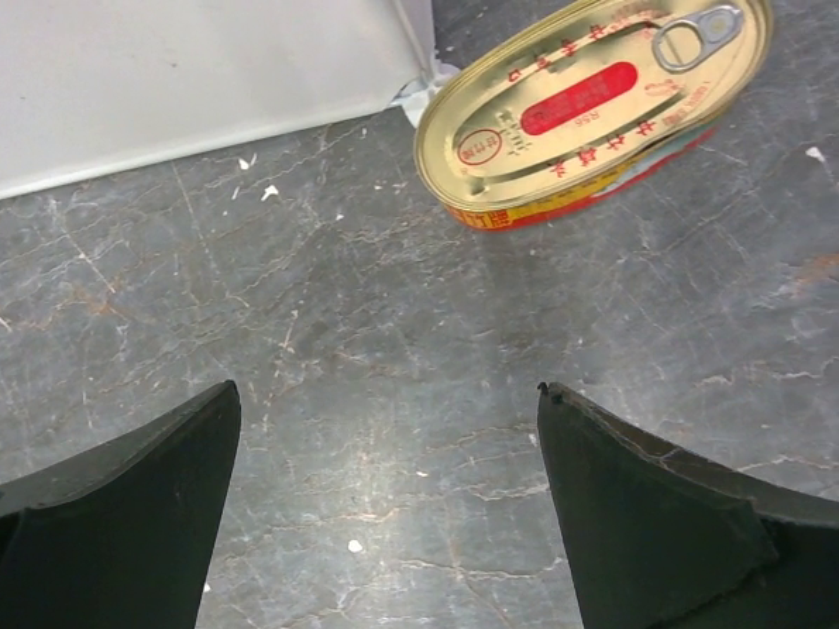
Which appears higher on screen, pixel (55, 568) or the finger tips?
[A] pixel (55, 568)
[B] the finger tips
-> B
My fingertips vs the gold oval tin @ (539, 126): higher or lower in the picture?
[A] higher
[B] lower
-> B
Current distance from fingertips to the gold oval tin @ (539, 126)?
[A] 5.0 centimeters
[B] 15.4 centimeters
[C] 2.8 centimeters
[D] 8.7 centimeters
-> B
